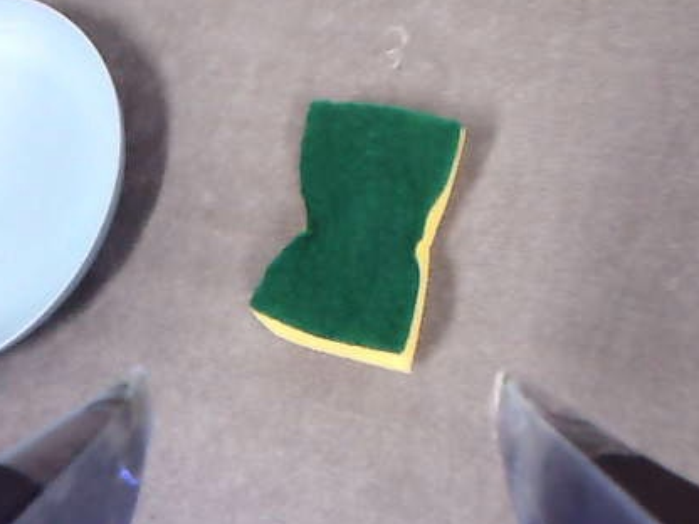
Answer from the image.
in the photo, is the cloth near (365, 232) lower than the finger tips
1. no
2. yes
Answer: 1. no
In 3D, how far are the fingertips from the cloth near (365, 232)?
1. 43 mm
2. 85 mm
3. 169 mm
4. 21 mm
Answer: 3. 169 mm
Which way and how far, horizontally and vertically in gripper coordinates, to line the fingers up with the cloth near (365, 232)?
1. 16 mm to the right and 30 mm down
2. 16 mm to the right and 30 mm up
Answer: 1. 16 mm to the right and 30 mm down
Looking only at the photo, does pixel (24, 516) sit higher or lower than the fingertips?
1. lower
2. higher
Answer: 1. lower
